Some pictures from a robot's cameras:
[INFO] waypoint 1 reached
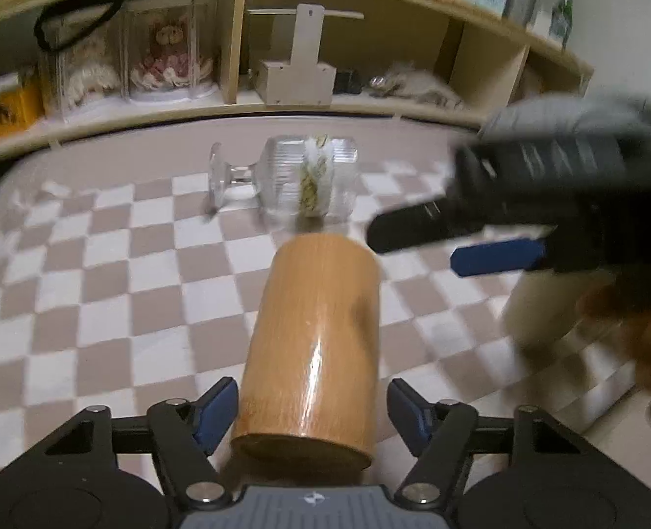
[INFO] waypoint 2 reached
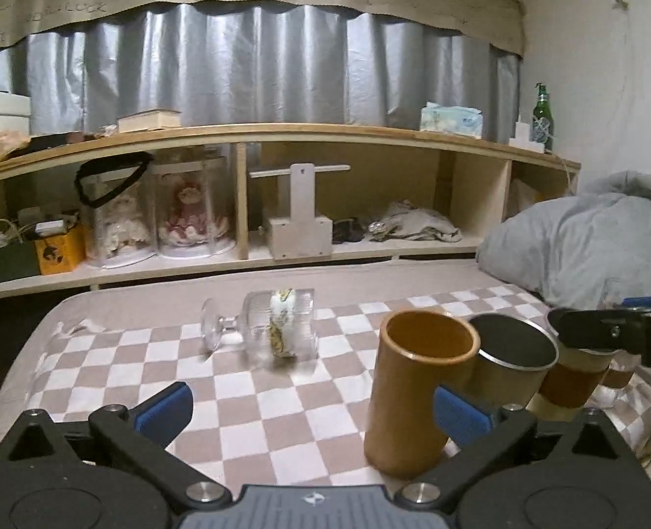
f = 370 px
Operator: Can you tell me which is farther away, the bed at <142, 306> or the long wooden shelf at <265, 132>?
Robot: the long wooden shelf
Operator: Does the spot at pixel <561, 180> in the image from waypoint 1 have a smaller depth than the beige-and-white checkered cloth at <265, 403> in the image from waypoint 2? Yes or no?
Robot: yes
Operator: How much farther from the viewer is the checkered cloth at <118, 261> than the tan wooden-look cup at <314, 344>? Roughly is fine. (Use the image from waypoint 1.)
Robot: around 10 cm
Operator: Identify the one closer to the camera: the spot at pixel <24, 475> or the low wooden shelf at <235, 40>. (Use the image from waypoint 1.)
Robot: the spot at pixel <24, 475>
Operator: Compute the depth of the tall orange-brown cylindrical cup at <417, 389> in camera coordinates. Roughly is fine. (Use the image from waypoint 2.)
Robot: around 22 cm
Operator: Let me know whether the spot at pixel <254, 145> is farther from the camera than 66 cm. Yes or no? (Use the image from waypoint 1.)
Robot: no
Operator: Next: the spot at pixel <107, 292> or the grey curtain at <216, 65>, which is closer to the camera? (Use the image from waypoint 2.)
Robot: the spot at pixel <107, 292>
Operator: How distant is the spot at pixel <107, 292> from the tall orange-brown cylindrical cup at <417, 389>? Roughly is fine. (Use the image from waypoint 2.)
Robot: around 66 cm
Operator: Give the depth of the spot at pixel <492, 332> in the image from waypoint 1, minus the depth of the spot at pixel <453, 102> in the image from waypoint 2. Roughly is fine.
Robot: -84 cm
